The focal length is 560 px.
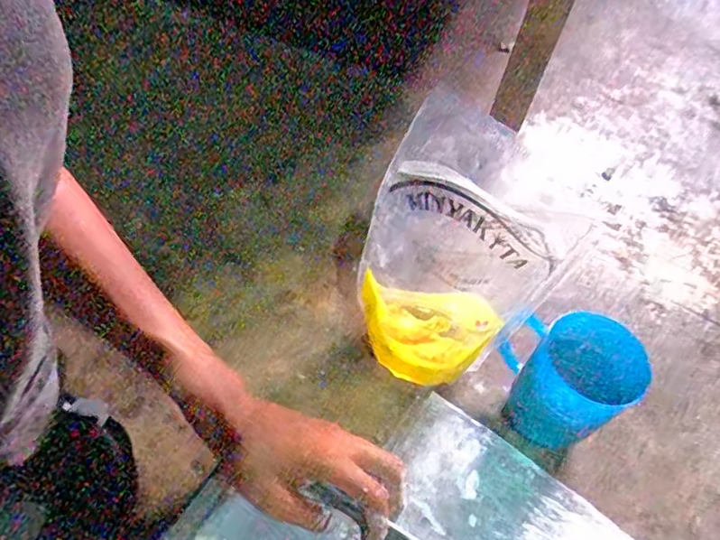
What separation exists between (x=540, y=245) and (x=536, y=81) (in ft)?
1.27

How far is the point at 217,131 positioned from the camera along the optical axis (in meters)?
0.51

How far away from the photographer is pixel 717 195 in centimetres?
68.7

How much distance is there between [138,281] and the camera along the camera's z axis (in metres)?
0.41

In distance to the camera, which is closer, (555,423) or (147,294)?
(147,294)

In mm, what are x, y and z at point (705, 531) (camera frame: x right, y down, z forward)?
(287, 217, 465)

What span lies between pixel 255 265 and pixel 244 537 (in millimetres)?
247

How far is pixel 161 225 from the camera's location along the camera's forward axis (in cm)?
54.7

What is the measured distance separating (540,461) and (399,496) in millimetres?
144

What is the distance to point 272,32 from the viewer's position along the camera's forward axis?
0.42 m

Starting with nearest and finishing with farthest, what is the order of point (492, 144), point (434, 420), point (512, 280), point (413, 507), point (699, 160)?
point (492, 144) < point (512, 280) < point (413, 507) < point (434, 420) < point (699, 160)

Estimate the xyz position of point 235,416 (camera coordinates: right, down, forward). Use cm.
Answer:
(-8.7, 10.3, 39.2)

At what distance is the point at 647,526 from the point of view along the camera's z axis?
0.47 metres

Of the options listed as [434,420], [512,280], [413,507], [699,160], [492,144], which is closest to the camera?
[492,144]

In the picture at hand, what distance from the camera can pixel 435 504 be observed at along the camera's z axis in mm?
450

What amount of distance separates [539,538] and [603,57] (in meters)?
0.65

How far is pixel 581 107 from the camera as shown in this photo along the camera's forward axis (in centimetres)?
75.8

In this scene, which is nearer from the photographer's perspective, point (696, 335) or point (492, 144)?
point (492, 144)

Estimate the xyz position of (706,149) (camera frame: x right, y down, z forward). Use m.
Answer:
(0.449, -0.156, 0.727)

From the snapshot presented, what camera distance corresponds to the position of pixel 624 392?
1.389ft

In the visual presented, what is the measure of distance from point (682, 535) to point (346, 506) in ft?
0.96

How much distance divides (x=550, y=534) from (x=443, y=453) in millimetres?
102
